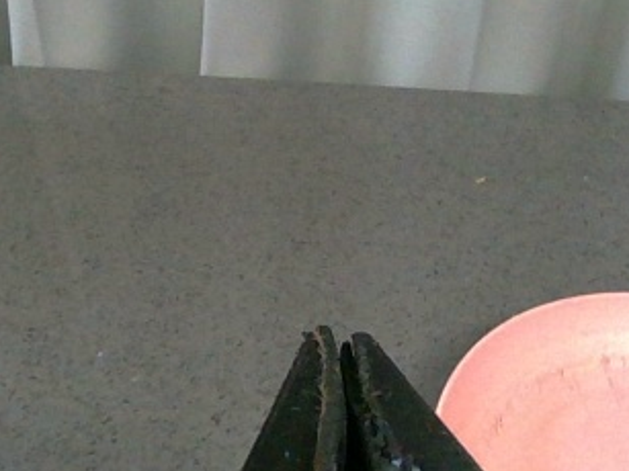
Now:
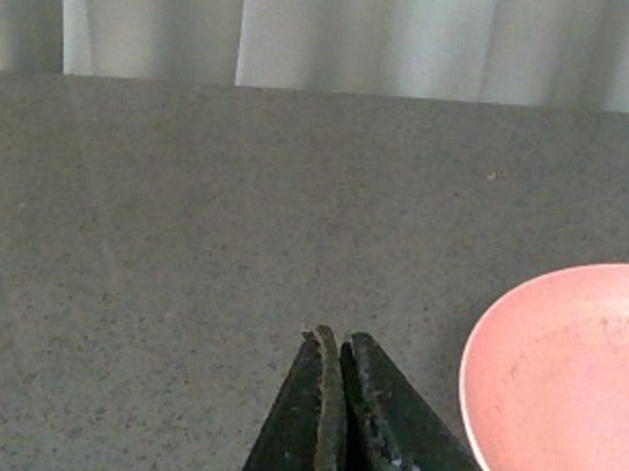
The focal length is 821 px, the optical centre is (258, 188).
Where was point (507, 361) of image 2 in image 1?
[489, 414]
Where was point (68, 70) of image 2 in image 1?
[17, 61]
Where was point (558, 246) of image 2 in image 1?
[554, 264]
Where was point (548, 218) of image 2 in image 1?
[543, 229]
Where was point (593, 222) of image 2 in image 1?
[594, 233]
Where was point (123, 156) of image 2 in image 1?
[69, 161]
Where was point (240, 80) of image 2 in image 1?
[206, 69]
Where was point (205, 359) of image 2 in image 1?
[139, 411]
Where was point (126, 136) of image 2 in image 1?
[74, 136]
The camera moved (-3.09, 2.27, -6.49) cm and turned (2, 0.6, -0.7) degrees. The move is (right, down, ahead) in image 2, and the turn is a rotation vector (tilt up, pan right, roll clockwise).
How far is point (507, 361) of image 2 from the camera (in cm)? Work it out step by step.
In image 1: (489, 414)
Lens distortion: small
Corrected for the turn = (489, 414) rotated by (-2, -0.6, 0.7) degrees = (479, 447)
Parallax in y = 447 − 361 = 86 px
Pixels from centre = 447 − 188 = 259 px
Depth = (focal length × move down − pixels from centre × move ahead) ÷ parallax = (821 × 2.27 − 259 × (-6.49)) ÷ 86 = (1863.67 − (-1680.91)) ÷ 86 = 3544.58 ÷ 86 = 41.2 cm
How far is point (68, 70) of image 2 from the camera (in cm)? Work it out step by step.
In image 1: (17, 61)
Lens distortion: small
Corrected for the turn = (17, 61) rotated by (-2, -0.6, 0.7) degrees = (10, 87)
Parallax in x = 10 − 68 = -58 px
Pixels from centre = 10 − 258 = -248 px
Depth = (focal length × move right − pixels from centre × move ahead) ÷ parallax = (821 × (-3.09) − (-248) × (-6.49)) ÷ (-58) = (-2536.89 − 1609.52) ÷ (-58) = -4146.41 ÷ (-58) = 71.5 cm
